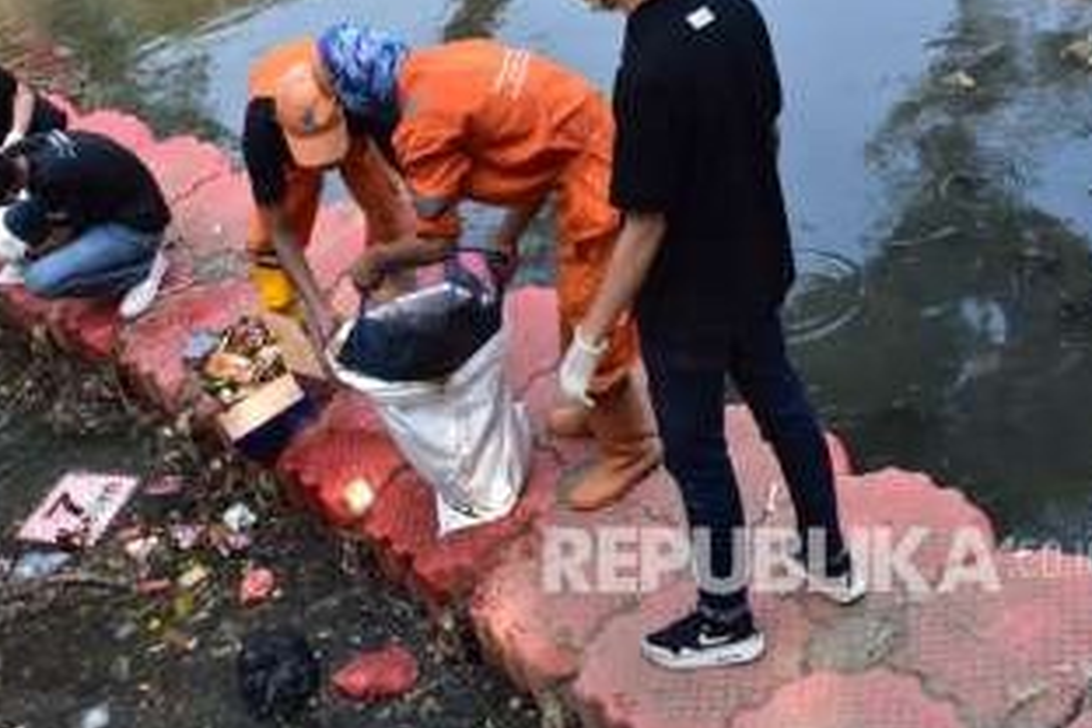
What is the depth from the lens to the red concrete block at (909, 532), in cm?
362.9
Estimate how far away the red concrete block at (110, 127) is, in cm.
645.7
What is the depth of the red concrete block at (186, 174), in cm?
605.9
